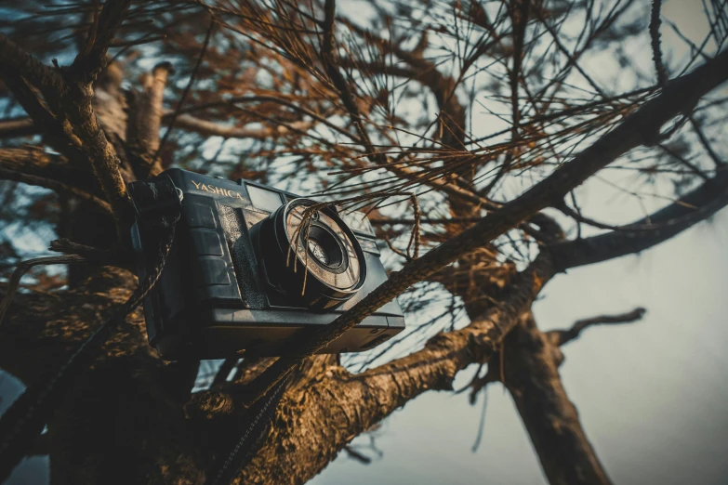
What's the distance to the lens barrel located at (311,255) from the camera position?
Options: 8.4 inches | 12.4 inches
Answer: 8.4 inches
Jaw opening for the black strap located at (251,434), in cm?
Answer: 0.9 centimetres
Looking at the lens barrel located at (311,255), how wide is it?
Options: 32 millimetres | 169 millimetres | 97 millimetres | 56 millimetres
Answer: 56 millimetres
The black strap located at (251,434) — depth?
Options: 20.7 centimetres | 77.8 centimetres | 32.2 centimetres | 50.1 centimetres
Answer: 20.7 centimetres
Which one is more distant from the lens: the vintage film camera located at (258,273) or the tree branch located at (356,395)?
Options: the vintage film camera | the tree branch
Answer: the tree branch
